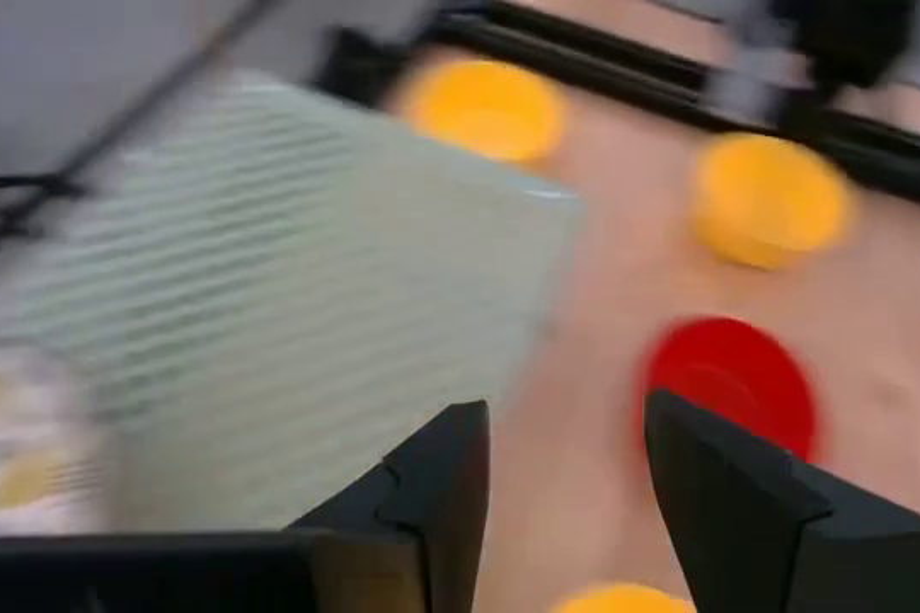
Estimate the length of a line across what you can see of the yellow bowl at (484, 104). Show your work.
True span ≈ 12.2 cm
Edge pixels: (419, 84), (561, 132)
Span in pixels = √((561 - 419)² + (132 - 84)²) = 150 px
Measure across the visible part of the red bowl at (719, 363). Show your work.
True span ≈ 10.7 cm
Edge pixels: (660, 342), (815, 408)
Span in pixels = √((815 - 660)² + (408 - 342)²) = 168 px
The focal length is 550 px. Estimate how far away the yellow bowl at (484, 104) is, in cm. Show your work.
Distance = focal length · true span / span in pixels = 550 · 12.2 / 150 = 44.7 cm
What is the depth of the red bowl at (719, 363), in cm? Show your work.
Distance = focal length · true span / span in pixels = 550 · 10.7 / 168 = 35.0 cm
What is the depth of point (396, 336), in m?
0.237
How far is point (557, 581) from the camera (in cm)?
31.8
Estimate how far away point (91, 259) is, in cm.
24.0
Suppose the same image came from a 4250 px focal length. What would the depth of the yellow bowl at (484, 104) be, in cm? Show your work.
Distance = focal length · true span / span in pixels = 4250 · 12.2 / 150 = 345.7 cm
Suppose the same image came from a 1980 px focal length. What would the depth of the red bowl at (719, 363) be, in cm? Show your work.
Distance = focal length · true span / span in pixels = 1980 · 10.7 / 168 = 126.1 cm
